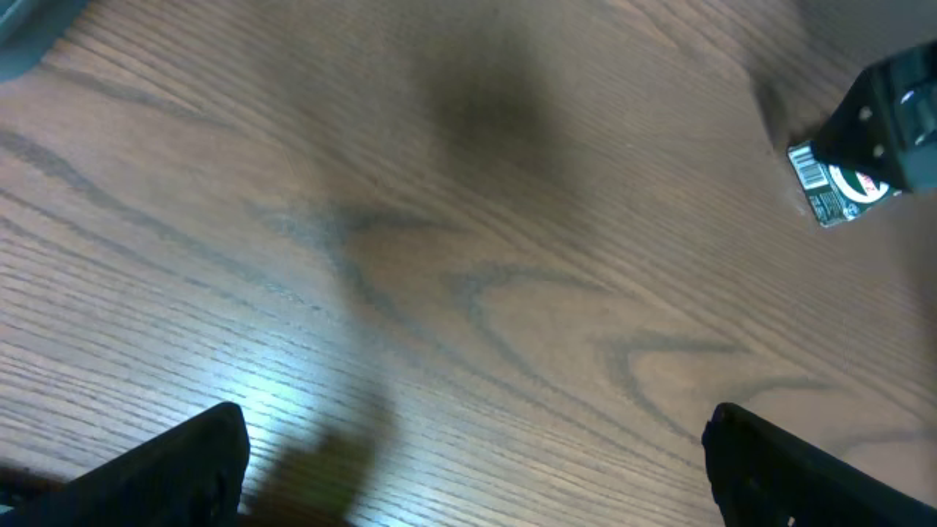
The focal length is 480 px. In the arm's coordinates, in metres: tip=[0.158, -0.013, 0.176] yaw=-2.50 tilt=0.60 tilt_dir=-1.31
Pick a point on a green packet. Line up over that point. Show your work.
Green packet: at (844, 192)
Spot straight below the gripper: (389, 350)
Offset right in the picture: about 0.314 m
Offset up in the picture: about 0.110 m
Picture right, in the arm's axes = (cos(yaw), sin(yaw)) = (cos(-2.50), sin(-2.50)) = (-0.801, -0.598)
Picture up, in the arm's axes = (-sin(yaw), cos(yaw)) = (0.598, -0.801)
Move = offset right * picture right + offset up * picture up = 0.314 * (-0.801, -0.598) + 0.110 * (0.598, -0.801) = (-0.186, -0.276) m
Goal = tip + move = (0.158, -0.013) + (-0.186, -0.276) = (-0.028, -0.289) m
Length of the move = sqrt((-0.186)^2 + (-0.276)^2) = 0.333 m
Lined up before moving (within 0.02 m)? 0.333 >= 0.02, so no
